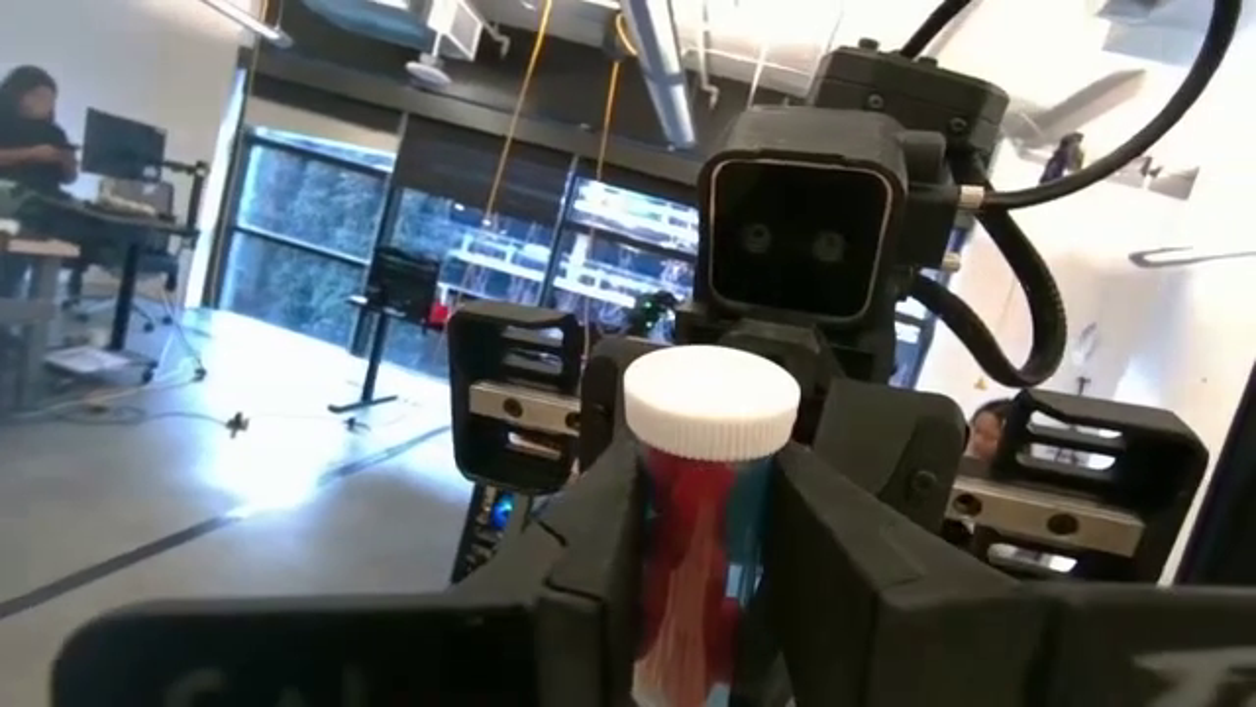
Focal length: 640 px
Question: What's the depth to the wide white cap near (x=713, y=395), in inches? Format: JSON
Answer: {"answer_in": 3.7}

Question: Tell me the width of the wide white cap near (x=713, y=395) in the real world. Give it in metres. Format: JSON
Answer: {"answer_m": 0.025}

